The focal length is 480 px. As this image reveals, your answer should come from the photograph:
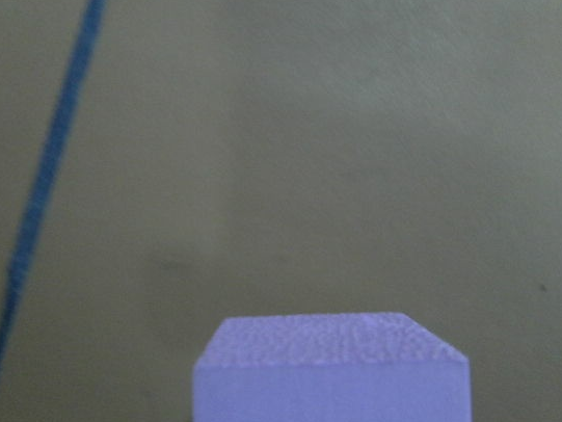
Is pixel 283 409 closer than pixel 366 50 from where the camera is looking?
Yes

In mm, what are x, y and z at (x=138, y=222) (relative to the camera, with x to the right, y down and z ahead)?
(-65, 5, 220)

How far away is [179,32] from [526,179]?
0.17 metres

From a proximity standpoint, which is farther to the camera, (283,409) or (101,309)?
(101,309)

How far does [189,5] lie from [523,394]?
23.0cm

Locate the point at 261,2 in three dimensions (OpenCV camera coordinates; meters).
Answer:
(-0.009, -0.097, 0.223)

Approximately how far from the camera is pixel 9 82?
0.744 ft

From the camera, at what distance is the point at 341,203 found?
216 mm

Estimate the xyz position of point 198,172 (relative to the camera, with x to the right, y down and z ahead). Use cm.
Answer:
(-3.8, -1.8, 22.0)

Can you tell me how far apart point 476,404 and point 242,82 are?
177 mm

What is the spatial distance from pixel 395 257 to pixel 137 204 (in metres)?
0.12

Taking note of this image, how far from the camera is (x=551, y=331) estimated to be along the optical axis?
0.21 metres

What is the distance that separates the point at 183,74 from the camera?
22.3 cm

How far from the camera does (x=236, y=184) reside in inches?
8.62

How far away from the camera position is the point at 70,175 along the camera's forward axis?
22.3cm

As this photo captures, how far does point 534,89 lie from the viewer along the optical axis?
0.708ft

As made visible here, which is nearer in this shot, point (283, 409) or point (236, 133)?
point (283, 409)

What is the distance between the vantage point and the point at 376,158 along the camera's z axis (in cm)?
21.7

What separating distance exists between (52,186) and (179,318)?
0.280ft

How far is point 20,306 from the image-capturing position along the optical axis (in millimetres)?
220

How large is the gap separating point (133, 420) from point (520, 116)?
22.0cm
